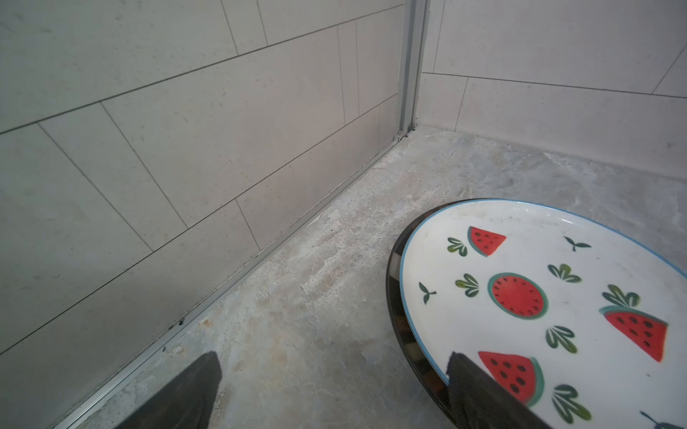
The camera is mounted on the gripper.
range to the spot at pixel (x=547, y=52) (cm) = 33
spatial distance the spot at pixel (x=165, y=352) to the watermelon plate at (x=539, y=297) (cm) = 32
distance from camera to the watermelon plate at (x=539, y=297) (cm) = 19
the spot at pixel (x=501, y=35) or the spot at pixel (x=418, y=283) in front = spot at pixel (x=418, y=283)
